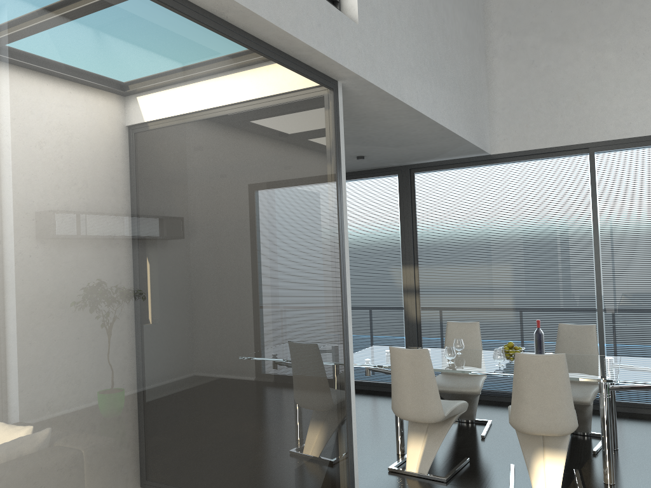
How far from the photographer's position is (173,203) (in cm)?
212

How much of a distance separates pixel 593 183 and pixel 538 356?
274 centimetres

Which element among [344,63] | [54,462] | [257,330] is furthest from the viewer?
[344,63]

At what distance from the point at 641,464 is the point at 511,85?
3.86 metres

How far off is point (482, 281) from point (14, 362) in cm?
538

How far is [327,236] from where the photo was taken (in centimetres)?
317

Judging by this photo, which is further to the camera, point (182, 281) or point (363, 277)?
point (363, 277)

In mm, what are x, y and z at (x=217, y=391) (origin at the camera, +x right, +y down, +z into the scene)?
(-440, 598, 2291)

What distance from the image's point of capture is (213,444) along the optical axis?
2256 mm

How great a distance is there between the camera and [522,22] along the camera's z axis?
603 cm

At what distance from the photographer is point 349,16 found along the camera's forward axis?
10.9 feet

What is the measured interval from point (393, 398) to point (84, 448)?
291 cm

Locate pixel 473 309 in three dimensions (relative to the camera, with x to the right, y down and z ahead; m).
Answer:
(1.65, 0.73, 6.29)

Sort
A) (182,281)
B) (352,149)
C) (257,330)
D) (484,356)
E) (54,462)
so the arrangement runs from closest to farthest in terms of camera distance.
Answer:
(54,462) < (182,281) < (257,330) < (484,356) < (352,149)

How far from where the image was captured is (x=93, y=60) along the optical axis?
184cm

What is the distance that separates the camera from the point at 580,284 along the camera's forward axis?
227 inches

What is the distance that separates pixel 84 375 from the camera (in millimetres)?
1754

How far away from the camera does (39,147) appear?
1654mm

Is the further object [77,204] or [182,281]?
[182,281]

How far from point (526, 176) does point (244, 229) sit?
14.4 ft

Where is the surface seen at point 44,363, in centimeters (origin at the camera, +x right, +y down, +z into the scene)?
(-82, 35, 164)

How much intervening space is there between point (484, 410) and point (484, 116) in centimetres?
309

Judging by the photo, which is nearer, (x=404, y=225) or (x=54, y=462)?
(x=54, y=462)
